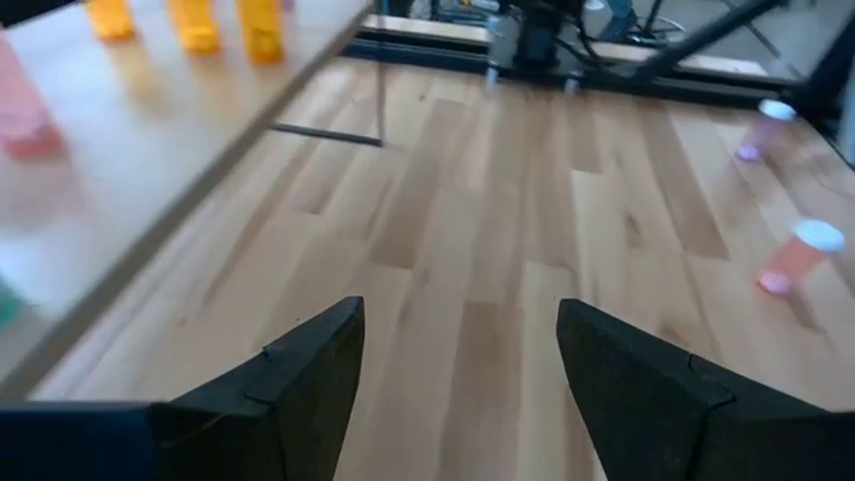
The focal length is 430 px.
> Is the pink bottle located at (818,239) rightward of where the gripper currently is? (Y/N)
Y.
> what's the forward distance to the pink bottle located at (818,239) from the fingertips along the gripper's pointing direction
Tell me briefly.
Still 19.2 cm.
